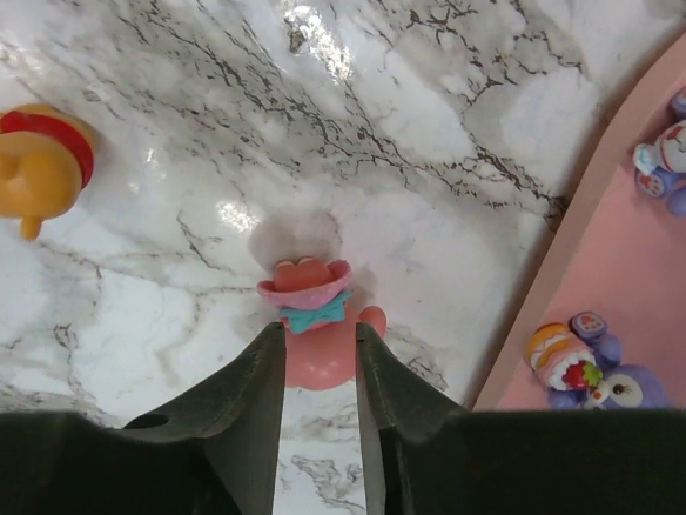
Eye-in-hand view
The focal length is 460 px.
Operator: Please report the left/right offset of the pink toy @ column 303, row 285 from the gripper. Answer in inches.
Robot: 0.3 to the left
